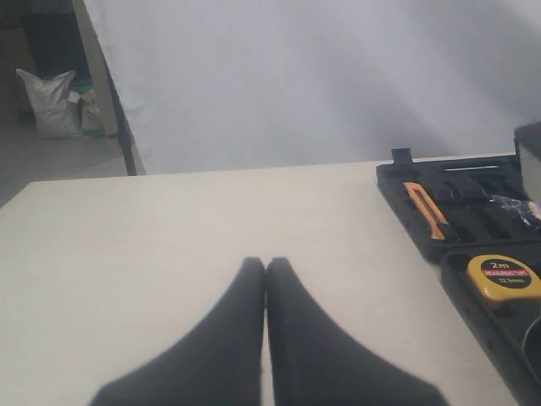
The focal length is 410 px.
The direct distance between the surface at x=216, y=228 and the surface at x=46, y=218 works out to 25.1 cm.
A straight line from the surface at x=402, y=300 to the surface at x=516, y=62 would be 40.7 cm long.
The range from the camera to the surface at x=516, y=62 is 58.1 cm.
